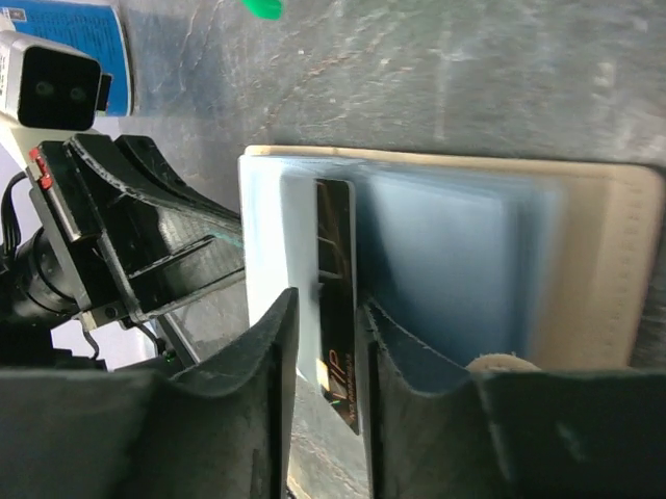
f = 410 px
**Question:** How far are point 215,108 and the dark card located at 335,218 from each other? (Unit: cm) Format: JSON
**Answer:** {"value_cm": 15.6}

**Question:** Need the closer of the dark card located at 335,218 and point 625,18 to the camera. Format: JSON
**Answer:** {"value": "point 625,18"}

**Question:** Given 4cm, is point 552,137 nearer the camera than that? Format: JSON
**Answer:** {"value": false}

